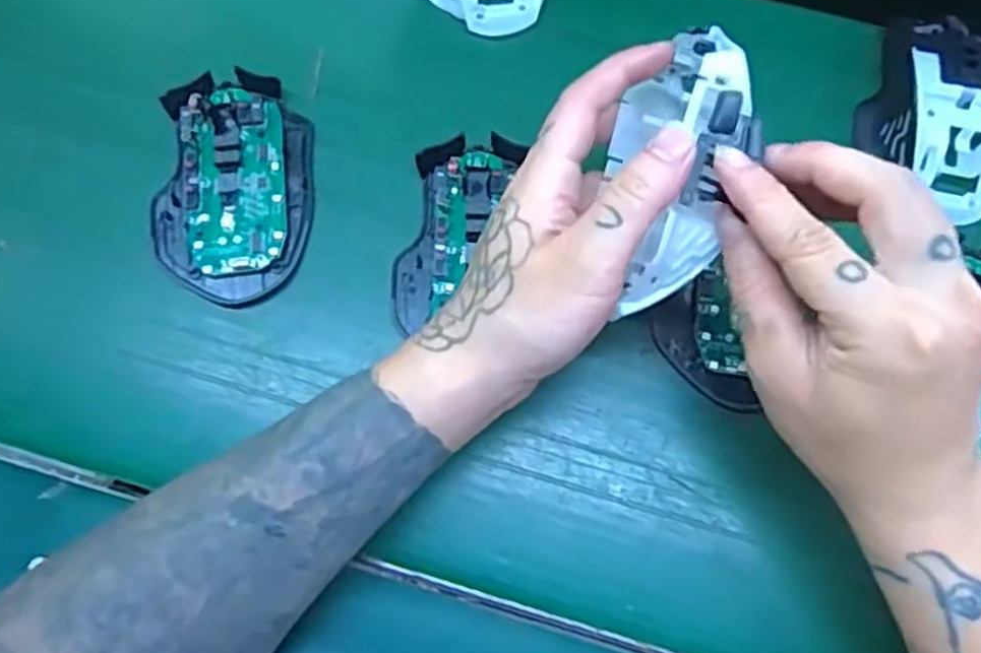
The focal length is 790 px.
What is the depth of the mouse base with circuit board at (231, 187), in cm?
38.5
